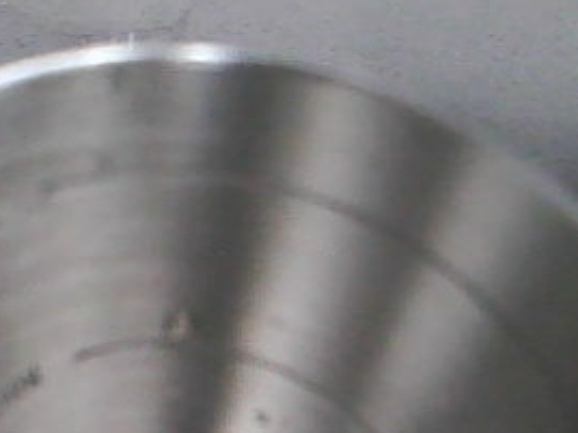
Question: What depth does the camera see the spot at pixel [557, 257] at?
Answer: 7.1 cm

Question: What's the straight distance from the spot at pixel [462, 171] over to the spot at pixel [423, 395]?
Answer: 1.8 cm

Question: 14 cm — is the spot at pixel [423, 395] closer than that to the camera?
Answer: yes

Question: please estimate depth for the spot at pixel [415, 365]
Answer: 8.0 cm

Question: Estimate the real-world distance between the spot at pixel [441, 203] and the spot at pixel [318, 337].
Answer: 1.6 cm

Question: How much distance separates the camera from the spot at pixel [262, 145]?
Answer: 7.7 cm

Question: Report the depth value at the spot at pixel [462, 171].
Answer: 7.4 cm

